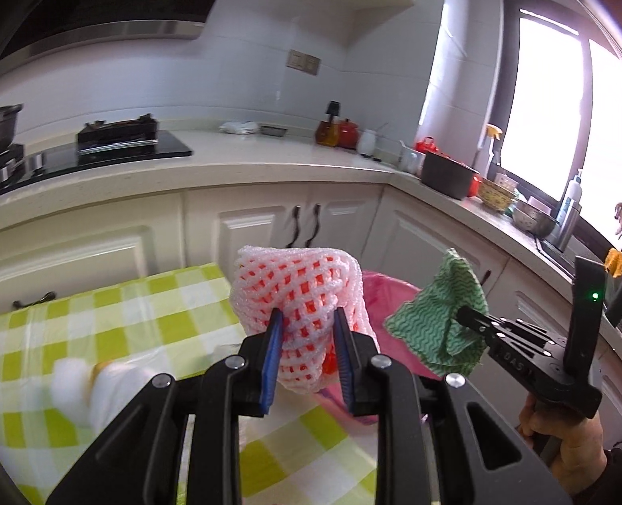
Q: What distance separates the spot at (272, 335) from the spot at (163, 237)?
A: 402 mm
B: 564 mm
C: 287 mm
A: A
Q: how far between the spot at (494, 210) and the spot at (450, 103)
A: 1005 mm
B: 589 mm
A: B
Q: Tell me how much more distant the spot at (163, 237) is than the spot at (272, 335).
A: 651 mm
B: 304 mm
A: B
